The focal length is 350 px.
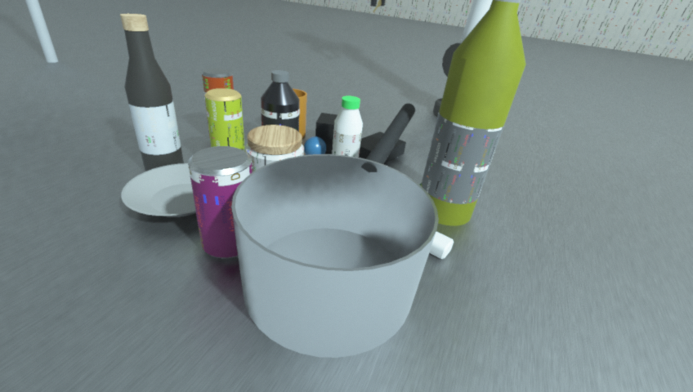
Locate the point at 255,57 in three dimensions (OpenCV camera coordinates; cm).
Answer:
(-35.9, -54.5, 135.9)

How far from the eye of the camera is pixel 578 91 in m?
1.41

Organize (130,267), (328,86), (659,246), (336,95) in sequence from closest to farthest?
(130,267)
(659,246)
(336,95)
(328,86)

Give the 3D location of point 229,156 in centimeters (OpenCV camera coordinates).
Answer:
(-13.0, -4.4, 38.2)

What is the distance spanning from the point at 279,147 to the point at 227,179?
11.9cm

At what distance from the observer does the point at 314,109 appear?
2.991 ft

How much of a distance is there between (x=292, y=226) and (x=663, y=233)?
59.6cm

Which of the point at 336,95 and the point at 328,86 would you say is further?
the point at 328,86

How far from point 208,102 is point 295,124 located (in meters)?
0.16

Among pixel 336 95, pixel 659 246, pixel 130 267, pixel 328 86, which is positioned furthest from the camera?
pixel 328 86

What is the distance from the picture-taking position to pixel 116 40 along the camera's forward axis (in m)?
1.38

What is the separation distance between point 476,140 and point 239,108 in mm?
352

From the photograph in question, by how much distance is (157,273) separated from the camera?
38.8 cm

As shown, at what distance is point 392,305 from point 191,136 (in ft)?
1.87

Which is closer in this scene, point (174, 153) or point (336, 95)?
point (174, 153)

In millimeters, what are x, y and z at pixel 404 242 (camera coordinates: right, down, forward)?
(71, 57, 419)

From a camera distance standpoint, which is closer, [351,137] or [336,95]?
[351,137]

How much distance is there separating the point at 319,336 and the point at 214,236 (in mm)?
175

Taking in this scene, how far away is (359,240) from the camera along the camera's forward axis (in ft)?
1.53

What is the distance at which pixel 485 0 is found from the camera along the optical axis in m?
0.79

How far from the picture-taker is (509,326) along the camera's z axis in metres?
0.37

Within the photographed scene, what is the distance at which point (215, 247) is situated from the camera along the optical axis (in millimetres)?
405

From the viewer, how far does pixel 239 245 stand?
1.021 ft
